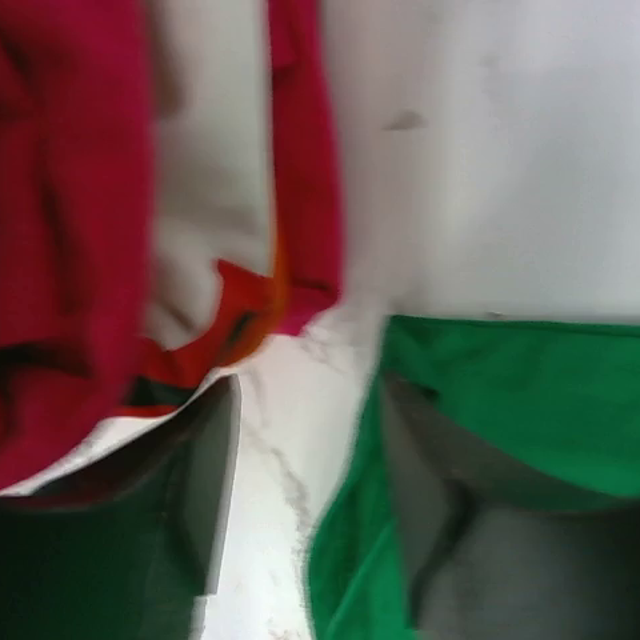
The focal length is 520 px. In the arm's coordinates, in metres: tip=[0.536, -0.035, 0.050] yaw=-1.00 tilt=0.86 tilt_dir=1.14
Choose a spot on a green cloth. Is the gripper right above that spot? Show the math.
Green cloth: at (618, 410)
Going straight down, the gripper lands at: (363, 360)
Offset right in the picture ≈ 0.077 m
Offset up in the picture ≈ -0.002 m
Picture right, in the arm's axes = (cos(yaw), sin(yaw)) = (cos(-1.00), sin(-1.00)) = (0.540, -0.841)
Picture up, in the arm's axes = (-sin(yaw), cos(yaw)) = (0.841, 0.540)
Move = offset right × picture right + offset up × picture up = 0.077 × (0.540, -0.841) + (-0.002) × (0.841, 0.540) = (0.040, -0.066) m
New position = tip + move = (0.536, -0.035) + (0.040, -0.066) = (0.576, -0.101) m
Length of the move = √(0.040² + (-0.066)²) = 0.077 m
Lined up (within 0.02 m)? 0.077 ≥ 0.02, so no
